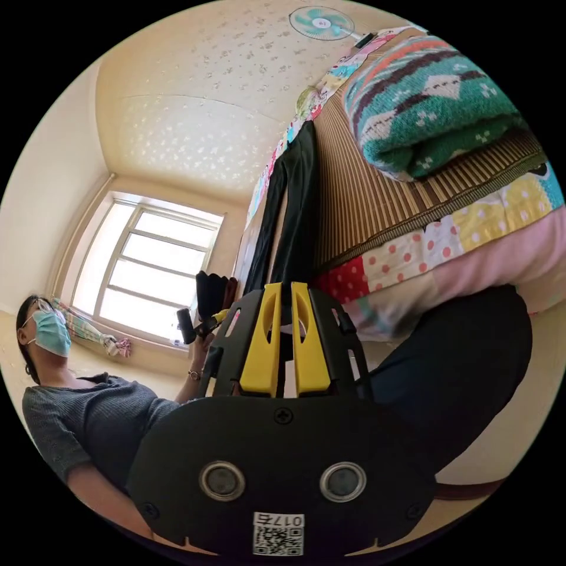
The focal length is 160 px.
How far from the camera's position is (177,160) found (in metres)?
1.391

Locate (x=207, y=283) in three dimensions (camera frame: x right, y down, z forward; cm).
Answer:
(-51.4, -3.3, 104.8)

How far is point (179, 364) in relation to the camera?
61.06 inches

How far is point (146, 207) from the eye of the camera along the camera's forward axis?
5.719 ft

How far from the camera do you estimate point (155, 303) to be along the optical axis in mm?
1683

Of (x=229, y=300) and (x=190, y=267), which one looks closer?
(x=229, y=300)

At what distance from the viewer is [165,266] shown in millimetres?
1832

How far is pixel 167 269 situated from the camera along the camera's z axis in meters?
1.829

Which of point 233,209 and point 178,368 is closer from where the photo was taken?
point 178,368

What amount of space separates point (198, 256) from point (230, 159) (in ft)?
4.252

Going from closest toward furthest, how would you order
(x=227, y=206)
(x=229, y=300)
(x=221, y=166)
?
(x=229, y=300) < (x=221, y=166) < (x=227, y=206)

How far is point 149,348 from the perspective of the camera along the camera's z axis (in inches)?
56.80

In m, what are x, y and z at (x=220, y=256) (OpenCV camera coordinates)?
(-0.787, -0.393, 1.956)

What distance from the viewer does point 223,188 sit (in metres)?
1.865

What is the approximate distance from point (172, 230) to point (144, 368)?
183.0 centimetres

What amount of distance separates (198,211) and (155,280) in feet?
3.607

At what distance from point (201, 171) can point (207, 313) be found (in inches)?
69.90
